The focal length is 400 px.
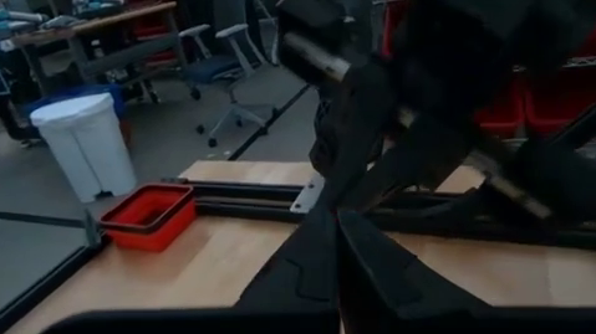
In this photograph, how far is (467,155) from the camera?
19.9 centimetres

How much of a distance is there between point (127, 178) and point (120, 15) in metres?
1.619

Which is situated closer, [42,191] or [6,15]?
[42,191]

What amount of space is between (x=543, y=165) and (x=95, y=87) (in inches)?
136.40

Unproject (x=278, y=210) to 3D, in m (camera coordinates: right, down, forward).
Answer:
(-0.030, 0.065, 0.605)

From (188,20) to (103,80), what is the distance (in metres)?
1.151

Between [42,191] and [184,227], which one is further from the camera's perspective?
[42,191]

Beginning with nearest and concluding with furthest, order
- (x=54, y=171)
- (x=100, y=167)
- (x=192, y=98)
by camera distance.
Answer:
(x=100, y=167)
(x=54, y=171)
(x=192, y=98)

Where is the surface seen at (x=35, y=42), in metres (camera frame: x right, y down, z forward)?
(-2.123, -1.006, 3.222)

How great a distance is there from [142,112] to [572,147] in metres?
4.389

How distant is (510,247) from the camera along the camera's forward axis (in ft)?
1.541

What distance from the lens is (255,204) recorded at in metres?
0.640

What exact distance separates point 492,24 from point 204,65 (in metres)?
3.098

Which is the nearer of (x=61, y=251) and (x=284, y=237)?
(x=284, y=237)

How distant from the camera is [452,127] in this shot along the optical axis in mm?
189

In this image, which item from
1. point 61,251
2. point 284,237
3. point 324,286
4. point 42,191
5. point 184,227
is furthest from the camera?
point 42,191

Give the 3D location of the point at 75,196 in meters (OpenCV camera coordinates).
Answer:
(-1.523, 0.204, 2.758)

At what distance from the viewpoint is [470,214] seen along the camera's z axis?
1.574ft

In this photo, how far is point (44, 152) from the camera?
3.702 m

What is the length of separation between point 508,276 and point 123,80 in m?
3.933

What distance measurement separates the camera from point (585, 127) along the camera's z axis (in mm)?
384

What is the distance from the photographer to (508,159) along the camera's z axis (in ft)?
0.642

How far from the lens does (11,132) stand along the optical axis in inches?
146.60
